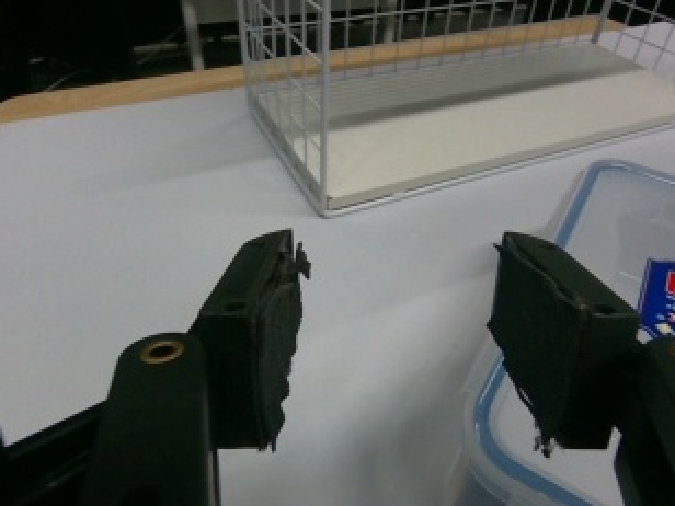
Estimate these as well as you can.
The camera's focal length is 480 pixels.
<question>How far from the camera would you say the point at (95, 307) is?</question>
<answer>That's 9.8 in.</answer>
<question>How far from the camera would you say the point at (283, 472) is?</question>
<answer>That's 7.5 in.</answer>
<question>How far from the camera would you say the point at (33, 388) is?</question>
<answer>That's 8.5 in.</answer>
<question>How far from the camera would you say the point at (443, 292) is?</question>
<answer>That's 10.4 in.</answer>
